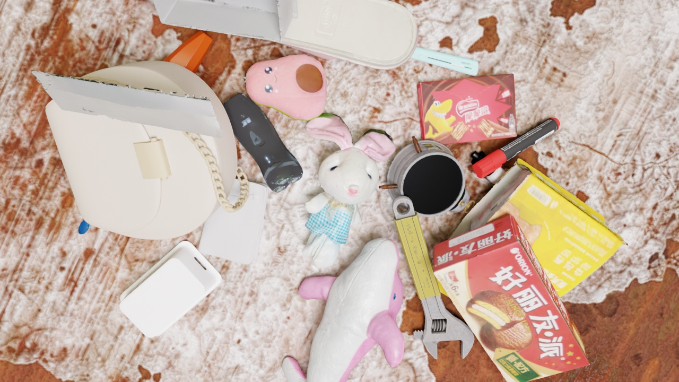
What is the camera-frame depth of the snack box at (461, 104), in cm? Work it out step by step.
Edge pixels: (419, 114), (515, 105)
True size parallel to the image plane: about 13.6 cm
Apparent size = sqrt((515 - 419)^2 + (114 - 105)^2) = 96 px
Focal length: about 490 px
Depth = focal length * true size / apparent size = 490 * 13.6 / 96 = 69.4 cm
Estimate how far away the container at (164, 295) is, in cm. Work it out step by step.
Edge pixels: (130, 322), (205, 257)
True size parallel to the image plane: about 13.5 cm
Apparent size = sqrt((205 - 130)^2 + (322 - 257)^2) = 99 px
Depth = focal length * true size / apparent size = 490 * 13.5 / 99 = 66.8 cm
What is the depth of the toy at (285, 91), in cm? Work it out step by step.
Edge pixels: (245, 87), (326, 87)
True size parallel to the image plane: about 10.8 cm
Apparent size = 326 - 245 = 81 px
Depth = focal length * true size / apparent size = 490 * 10.8 / 81 = 65.3 cm
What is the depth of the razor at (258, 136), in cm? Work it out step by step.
Edge pixels: (231, 97), (289, 184)
True size parallel to the image plane: about 13.9 cm
Apparent size = sqrt((289 - 231)^2 + (184 - 97)^2) = 105 px
Depth = focal length * true size / apparent size = 490 * 13.9 / 105 = 64.9 cm
